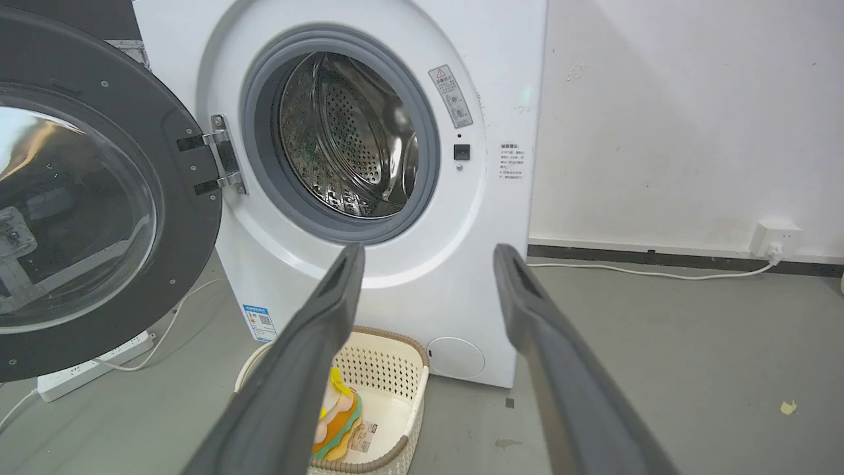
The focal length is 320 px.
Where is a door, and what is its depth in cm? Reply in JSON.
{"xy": [86, 210], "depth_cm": 41.4}
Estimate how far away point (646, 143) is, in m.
0.835
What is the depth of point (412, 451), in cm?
51.3
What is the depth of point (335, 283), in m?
0.095
